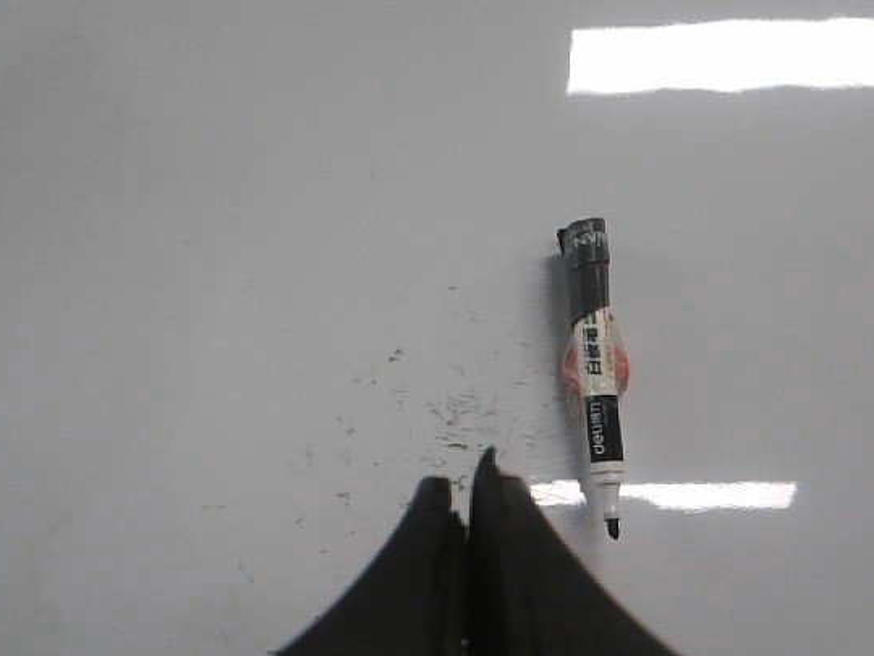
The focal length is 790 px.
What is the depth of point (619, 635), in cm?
7.7
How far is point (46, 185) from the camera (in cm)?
38.6
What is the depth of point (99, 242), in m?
0.379
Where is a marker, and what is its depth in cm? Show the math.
Location: (594, 371)
Endpoints: (591, 219), (598, 519)
Size in pixels = √((598 − 591)² + (519 − 219)²) = 300 px
Physical size ≈ 13.2 cm
Distance = focal length × physical size ÷ size in pixels = 790 × 13.2 ÷ 300 = 34.8 cm
